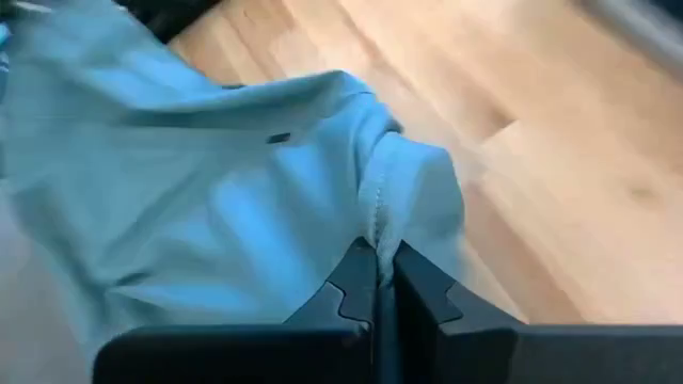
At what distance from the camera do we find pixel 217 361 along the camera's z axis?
35mm

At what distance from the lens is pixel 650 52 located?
249 mm

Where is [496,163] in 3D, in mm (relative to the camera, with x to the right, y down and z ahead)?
(112, -22, 259)

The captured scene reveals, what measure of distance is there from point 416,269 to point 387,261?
0.010 m

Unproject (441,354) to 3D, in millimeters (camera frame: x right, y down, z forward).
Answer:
(16, 27, 57)

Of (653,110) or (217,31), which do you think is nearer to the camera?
(653,110)

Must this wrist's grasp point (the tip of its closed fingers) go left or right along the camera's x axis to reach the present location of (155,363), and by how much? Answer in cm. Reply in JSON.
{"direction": "left", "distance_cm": 3.0}

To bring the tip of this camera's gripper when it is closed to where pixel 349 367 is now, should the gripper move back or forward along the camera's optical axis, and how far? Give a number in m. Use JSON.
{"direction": "back", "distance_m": 0.074}

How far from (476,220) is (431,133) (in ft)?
0.259

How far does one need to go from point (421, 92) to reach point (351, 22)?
0.112 meters

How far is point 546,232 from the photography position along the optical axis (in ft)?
0.771

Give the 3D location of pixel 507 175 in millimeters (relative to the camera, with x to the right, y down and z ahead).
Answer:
(118, -13, 254)

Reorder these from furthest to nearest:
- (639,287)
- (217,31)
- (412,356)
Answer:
1. (217,31)
2. (639,287)
3. (412,356)

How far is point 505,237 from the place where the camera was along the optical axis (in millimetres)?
242

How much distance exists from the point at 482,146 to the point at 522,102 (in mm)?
47

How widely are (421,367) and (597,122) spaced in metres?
0.258

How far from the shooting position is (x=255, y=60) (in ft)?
1.209

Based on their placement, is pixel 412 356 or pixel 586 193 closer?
pixel 412 356

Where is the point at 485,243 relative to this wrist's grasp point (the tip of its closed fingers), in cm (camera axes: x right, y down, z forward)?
(8.7, 1.7, 13.6)

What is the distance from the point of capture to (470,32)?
0.299 m

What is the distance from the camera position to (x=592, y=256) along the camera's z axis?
0.223 meters

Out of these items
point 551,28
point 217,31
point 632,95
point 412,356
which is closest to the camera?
point 412,356

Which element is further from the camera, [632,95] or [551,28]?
[551,28]

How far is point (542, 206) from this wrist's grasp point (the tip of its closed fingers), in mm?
183

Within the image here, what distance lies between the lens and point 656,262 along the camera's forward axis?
21.2 cm

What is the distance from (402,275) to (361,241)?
2.4cm

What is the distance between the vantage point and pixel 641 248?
21.6 centimetres
